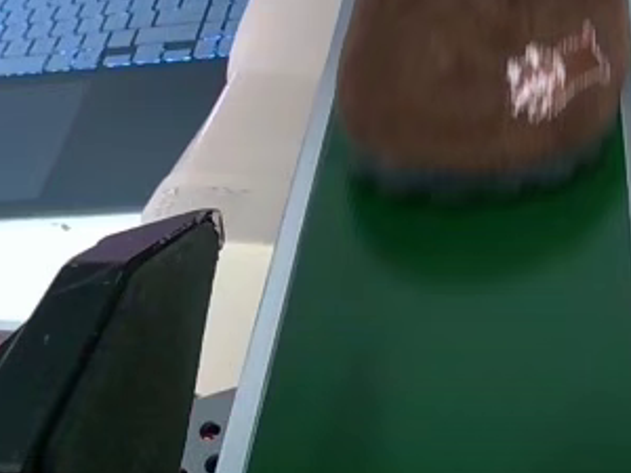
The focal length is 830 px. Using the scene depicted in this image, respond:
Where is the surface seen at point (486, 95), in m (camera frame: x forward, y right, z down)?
(0.154, 0.033, -0.027)

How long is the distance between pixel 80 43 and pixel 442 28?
1.226ft

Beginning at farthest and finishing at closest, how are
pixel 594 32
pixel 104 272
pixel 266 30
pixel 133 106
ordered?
1. pixel 133 106
2. pixel 266 30
3. pixel 594 32
4. pixel 104 272

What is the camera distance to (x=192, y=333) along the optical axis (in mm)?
98

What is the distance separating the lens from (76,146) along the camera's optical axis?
43.3cm

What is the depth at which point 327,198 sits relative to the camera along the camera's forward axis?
175 mm

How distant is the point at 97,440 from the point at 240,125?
23.7cm

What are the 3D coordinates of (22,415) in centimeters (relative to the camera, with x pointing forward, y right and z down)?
(6.7, -2.2, 1.3)

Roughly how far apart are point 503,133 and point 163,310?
0.089 m

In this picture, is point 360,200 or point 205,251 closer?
point 205,251

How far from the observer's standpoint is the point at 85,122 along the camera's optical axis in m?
0.443

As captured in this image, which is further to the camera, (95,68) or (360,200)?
(95,68)

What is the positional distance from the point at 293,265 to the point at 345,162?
27mm

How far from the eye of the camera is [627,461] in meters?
0.122

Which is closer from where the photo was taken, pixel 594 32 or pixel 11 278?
pixel 594 32

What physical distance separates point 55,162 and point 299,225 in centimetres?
28.8

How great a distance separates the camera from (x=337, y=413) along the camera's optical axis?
0.141m

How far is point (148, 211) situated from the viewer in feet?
0.942

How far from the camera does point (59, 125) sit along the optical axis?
17.60 inches

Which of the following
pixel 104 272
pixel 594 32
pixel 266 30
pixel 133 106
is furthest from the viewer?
pixel 133 106

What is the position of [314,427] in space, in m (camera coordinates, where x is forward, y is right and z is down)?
(0.140, 0.000, 0.031)

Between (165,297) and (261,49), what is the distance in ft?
0.820

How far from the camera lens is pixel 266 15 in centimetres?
33.9
